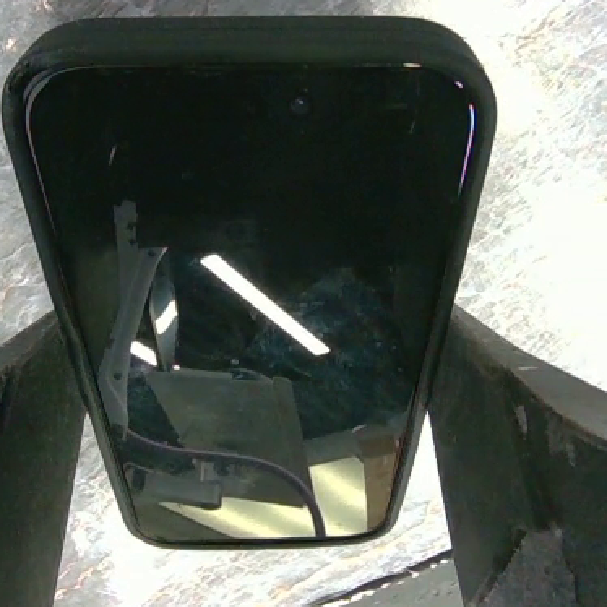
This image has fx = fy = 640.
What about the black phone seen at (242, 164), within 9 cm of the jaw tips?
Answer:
yep
